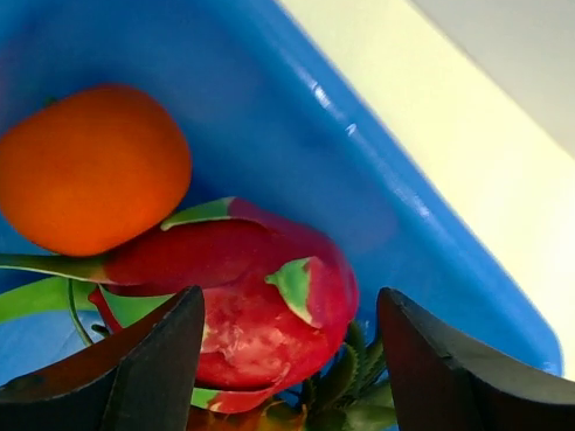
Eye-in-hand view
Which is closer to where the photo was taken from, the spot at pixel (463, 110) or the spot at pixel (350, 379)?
The closer one is the spot at pixel (350, 379).
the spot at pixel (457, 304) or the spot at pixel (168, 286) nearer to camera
The spot at pixel (168, 286), it seems.
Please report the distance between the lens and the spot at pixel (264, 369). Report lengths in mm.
About 178 mm from the camera.
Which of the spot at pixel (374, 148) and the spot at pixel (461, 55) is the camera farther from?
The spot at pixel (461, 55) lies farther out.
